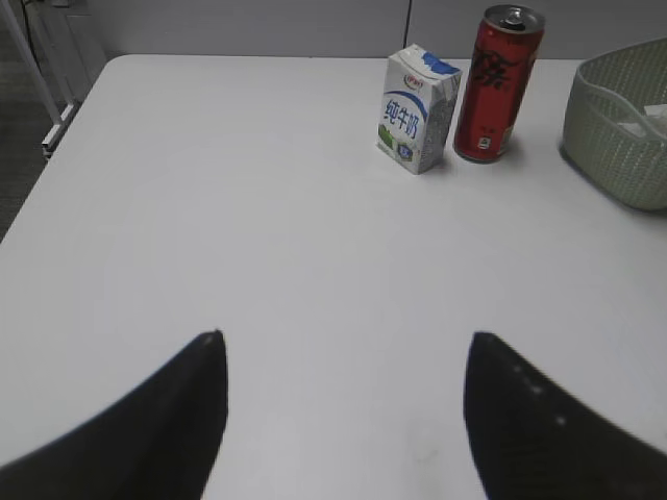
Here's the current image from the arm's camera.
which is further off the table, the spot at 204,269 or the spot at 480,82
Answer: The spot at 480,82
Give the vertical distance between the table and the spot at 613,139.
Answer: 2.4 inches
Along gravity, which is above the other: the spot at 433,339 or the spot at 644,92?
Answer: The spot at 644,92
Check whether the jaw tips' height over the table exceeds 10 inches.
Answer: No
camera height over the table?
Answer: 12.9 inches
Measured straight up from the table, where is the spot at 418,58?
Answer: 4.2 inches
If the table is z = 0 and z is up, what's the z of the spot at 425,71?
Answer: 4.2 inches
